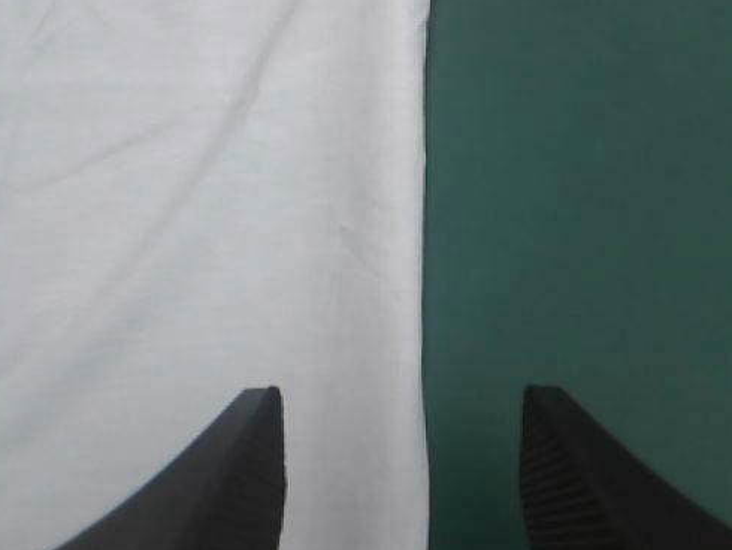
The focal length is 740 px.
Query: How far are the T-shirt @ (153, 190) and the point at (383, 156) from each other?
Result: About 2.8 inches
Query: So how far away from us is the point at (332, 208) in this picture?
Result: About 8.9 inches
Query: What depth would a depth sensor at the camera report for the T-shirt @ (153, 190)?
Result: About 8.8 inches
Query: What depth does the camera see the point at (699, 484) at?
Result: About 7.9 inches
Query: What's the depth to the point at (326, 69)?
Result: About 9.2 inches
